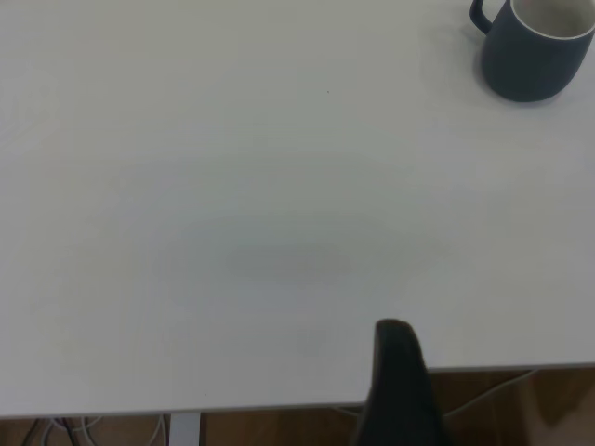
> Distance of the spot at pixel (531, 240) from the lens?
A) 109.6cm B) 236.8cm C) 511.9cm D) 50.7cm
D
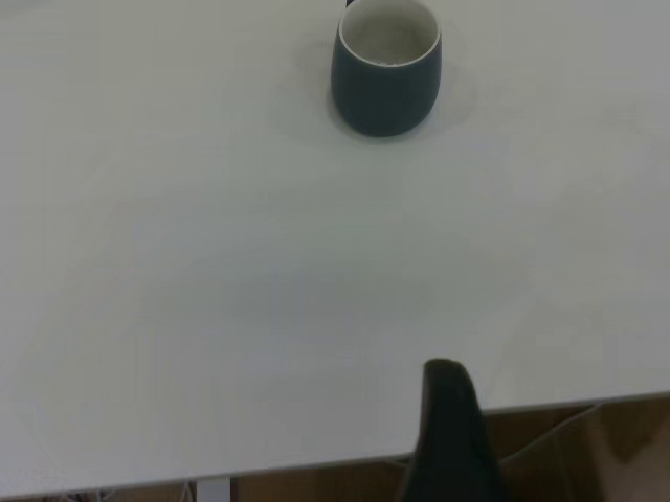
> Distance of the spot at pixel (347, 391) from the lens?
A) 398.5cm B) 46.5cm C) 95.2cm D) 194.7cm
B
